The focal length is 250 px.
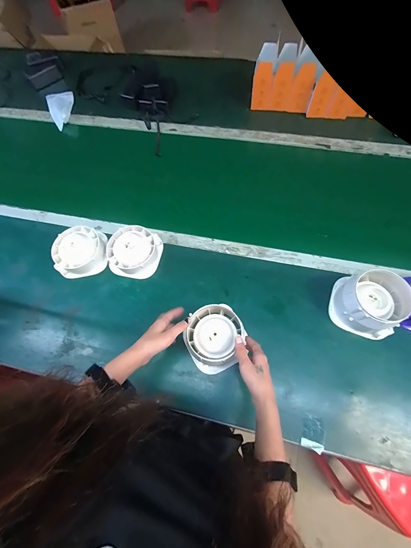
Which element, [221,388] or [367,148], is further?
[367,148]

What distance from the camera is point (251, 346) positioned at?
0.504 meters

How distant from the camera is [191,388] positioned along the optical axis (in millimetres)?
549

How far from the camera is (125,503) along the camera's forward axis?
15.6 cm

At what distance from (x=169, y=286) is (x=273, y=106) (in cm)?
74.9

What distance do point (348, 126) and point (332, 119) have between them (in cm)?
6.1

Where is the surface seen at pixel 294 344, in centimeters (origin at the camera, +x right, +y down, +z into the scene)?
(20.3, 16.2, 55.9)

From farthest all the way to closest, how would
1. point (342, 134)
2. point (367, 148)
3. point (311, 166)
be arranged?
point (311, 166), point (342, 134), point (367, 148)

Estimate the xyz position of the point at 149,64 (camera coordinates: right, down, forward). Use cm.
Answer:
(-22.6, -85.1, 99.5)

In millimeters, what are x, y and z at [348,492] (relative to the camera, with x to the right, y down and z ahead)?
(576, 882, 991)

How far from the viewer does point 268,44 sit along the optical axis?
80.7 centimetres

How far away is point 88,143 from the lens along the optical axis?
0.984m

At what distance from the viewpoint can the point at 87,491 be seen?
145 millimetres

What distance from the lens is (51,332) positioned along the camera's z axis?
2.023 ft

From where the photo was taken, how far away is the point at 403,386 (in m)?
0.520

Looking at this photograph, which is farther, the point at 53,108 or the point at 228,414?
the point at 53,108

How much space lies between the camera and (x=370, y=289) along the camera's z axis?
55.2cm

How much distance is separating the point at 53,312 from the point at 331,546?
1.441 m

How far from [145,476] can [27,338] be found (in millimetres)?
614

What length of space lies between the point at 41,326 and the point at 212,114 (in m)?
0.921

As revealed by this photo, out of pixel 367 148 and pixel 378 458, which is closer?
pixel 378 458

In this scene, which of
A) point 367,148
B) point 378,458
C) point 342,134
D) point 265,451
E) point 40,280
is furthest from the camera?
point 342,134

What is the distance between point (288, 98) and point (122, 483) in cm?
105.4
